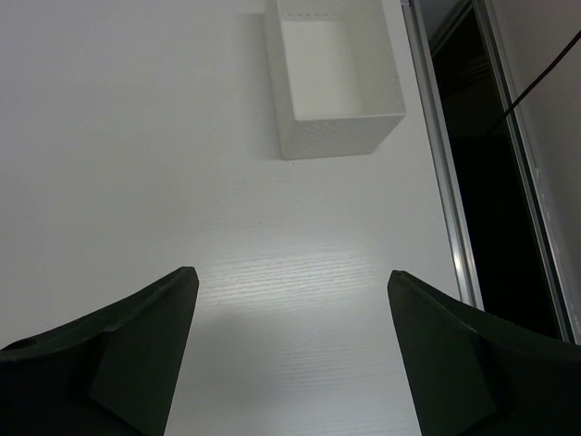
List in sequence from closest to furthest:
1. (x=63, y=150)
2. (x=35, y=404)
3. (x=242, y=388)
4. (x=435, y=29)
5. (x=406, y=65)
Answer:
(x=35, y=404)
(x=242, y=388)
(x=63, y=150)
(x=406, y=65)
(x=435, y=29)

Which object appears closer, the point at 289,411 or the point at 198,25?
the point at 289,411

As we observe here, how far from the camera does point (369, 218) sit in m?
0.444

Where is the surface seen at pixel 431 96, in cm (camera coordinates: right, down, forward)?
(19.7, -16.9, 50.6)

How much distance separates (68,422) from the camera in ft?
0.217

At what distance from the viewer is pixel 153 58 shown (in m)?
0.451

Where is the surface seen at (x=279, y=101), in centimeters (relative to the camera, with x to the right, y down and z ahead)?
(-1.2, -13.6, 42.6)

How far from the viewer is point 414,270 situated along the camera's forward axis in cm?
43.7

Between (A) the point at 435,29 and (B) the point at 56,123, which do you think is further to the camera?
(A) the point at 435,29

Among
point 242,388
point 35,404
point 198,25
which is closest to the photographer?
point 35,404

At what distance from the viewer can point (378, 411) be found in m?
0.393

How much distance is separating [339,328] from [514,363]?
0.360 m

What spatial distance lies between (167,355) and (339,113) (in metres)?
0.412

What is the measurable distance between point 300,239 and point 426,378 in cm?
32.4

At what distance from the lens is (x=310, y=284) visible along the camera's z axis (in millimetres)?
415

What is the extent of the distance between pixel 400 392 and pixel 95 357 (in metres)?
0.402

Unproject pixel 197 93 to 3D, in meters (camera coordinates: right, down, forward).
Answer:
(-0.114, -0.153, 0.449)

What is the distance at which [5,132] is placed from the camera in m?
0.405

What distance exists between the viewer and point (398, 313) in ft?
0.436

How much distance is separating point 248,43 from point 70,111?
23.1 cm

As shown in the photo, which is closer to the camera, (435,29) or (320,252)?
(320,252)

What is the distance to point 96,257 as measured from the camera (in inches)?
15.29

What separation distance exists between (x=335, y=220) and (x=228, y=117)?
0.181m
